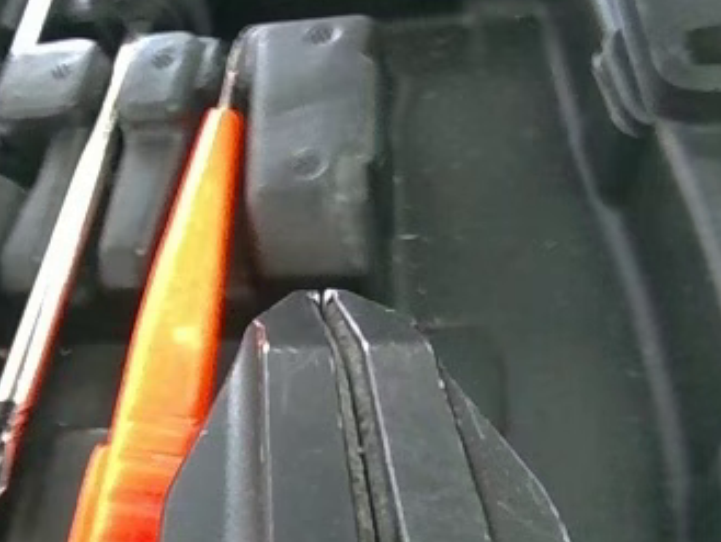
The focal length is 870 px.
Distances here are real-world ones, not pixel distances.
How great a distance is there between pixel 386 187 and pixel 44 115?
0.055 m

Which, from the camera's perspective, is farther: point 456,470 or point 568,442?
point 568,442

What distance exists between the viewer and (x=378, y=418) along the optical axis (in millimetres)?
68

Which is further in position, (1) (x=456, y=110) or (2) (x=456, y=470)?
(1) (x=456, y=110)

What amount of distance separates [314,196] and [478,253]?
2.6 centimetres

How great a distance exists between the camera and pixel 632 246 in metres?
0.121

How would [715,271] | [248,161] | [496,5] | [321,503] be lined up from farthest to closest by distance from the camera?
1. [496,5]
2. [248,161]
3. [715,271]
4. [321,503]

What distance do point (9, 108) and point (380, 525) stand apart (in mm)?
105

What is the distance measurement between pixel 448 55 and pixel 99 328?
0.252ft

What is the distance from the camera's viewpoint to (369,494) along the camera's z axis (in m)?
0.062

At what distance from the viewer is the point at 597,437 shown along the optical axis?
0.350 ft

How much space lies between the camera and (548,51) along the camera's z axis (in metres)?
0.151

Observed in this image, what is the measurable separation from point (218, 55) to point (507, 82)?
0.048 metres

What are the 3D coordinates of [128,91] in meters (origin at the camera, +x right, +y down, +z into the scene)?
(-0.036, -0.028, 0.133)

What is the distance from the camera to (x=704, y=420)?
10.0 cm

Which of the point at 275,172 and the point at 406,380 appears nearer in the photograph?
the point at 406,380

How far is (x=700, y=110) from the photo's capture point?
4.52 inches

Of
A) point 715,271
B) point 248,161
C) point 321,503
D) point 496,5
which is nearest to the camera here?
point 321,503

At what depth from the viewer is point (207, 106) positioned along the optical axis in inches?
5.34

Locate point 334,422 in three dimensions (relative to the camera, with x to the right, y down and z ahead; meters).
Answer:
(-0.002, 0.012, 0.067)

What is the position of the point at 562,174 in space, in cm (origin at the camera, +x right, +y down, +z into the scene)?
(2.9, -1.4, 13.3)

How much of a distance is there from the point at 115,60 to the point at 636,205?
9.1 cm

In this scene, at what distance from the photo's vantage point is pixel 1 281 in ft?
0.388
